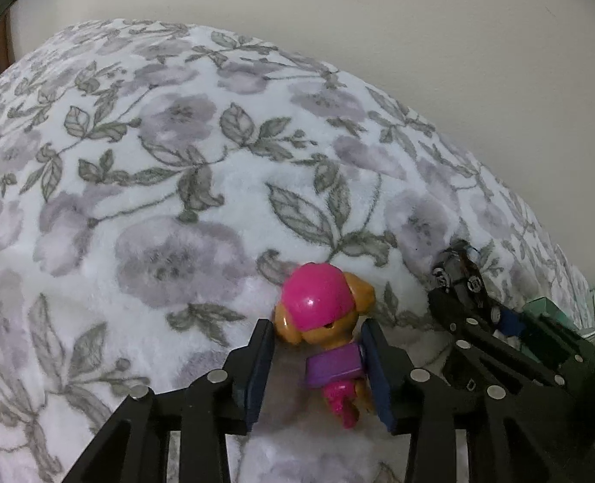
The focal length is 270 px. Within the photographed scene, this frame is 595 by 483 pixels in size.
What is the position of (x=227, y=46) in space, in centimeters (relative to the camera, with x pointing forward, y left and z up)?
(24.2, 8.5, 23.1)

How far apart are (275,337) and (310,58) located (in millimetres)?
310

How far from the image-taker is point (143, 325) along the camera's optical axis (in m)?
0.111

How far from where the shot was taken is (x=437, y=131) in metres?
0.275

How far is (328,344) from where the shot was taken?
0.110m

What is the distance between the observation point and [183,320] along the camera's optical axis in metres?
0.118

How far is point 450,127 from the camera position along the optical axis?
0.942 ft

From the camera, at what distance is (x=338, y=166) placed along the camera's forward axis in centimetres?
17.9

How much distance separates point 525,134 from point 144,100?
0.446 m

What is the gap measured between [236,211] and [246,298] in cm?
5.2

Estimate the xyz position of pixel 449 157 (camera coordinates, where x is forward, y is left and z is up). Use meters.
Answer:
(0.255, -0.171, 0.099)

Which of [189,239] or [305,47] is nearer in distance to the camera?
[189,239]

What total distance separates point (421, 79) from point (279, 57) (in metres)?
0.174

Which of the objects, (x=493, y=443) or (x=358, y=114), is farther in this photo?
(x=358, y=114)

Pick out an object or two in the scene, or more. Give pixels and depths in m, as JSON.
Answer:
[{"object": "floral blanket", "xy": [164, 157], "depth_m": 0.156}]

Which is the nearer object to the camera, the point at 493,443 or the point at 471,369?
the point at 493,443

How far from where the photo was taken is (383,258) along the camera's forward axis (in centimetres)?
16.7

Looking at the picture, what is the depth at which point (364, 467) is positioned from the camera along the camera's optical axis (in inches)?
4.09
